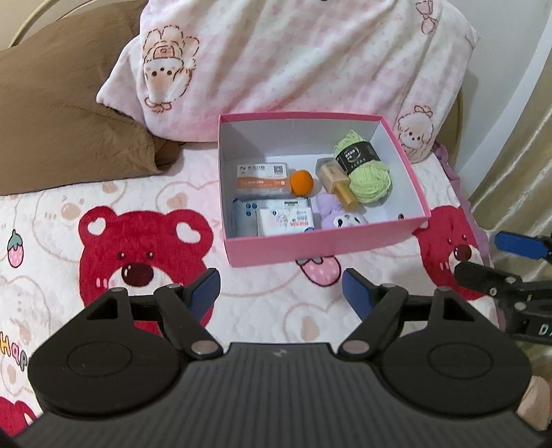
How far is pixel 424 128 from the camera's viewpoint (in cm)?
44.0

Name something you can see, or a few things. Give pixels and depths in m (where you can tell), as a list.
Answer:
- orange ball [302,183]: 0.407 m
- purple plush [339,217]: 0.381 m
- card pack [262,180]: 0.400 m
- bed [51,214]
- pink box [311,246]: 0.330 m
- gold bottle [336,182]: 0.398 m

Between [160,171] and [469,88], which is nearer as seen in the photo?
[160,171]

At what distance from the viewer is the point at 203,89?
0.346 meters

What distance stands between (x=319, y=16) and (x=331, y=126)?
19.0 cm

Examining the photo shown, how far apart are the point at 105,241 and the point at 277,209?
0.283 m

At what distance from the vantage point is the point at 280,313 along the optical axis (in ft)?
1.112

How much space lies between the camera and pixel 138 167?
38.3cm

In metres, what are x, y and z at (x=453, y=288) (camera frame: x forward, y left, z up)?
(0.373, -0.314, -0.134)

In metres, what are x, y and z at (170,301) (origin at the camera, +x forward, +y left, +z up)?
(0.084, 0.039, -0.032)

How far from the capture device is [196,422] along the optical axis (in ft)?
0.117

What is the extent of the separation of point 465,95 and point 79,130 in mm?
1010

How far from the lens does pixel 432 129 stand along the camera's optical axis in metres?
0.443

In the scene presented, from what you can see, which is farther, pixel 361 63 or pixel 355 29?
pixel 361 63

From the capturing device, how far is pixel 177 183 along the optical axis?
0.413 metres

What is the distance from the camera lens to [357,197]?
0.412 m

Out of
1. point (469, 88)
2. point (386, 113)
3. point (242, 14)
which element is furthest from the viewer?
point (469, 88)

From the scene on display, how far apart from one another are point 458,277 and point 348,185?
282 mm
